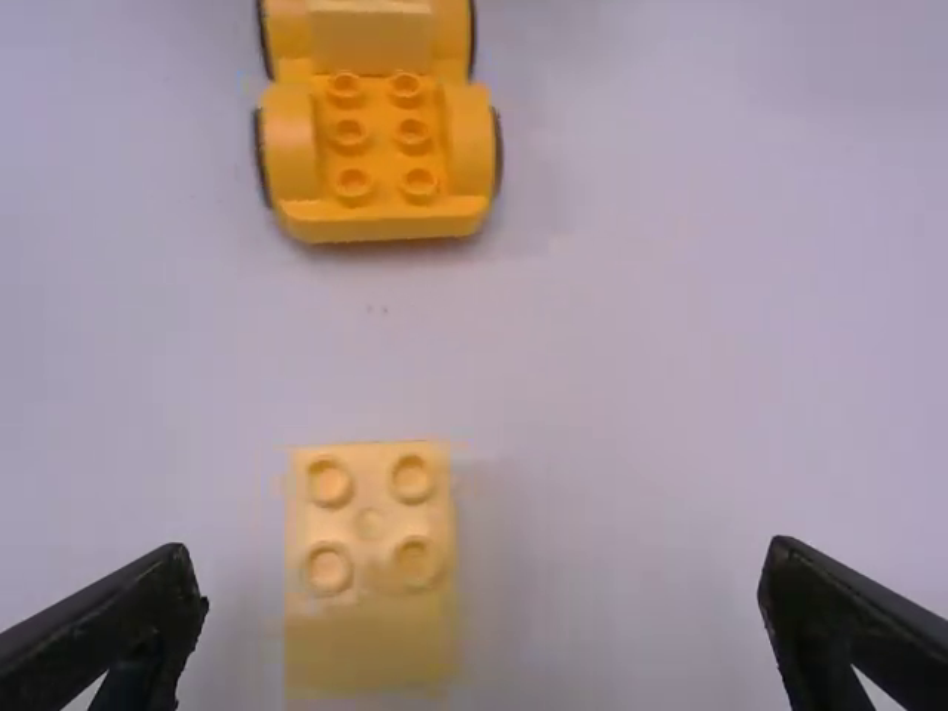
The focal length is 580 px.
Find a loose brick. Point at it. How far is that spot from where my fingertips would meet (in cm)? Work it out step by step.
Where the fingertips would meet: at (480, 575), depth ≈ 9.5 cm
Loose brick: at (369, 563), depth ≈ 10.5 cm
Ahead = object depth − fingertip depth = 10.5 − 9.5 = 1.0 cm
Right of the fingertips ≈ -2.0 cm
Down from the fingertips ≈ 0.2 cm
Straight-line distance = √(ahead² + right² + down²) = √(1.0² + (-2.0)² + 0.2²) = 2.2 cm
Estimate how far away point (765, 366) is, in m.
0.160
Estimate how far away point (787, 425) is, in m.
0.154
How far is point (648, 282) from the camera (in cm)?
16.6
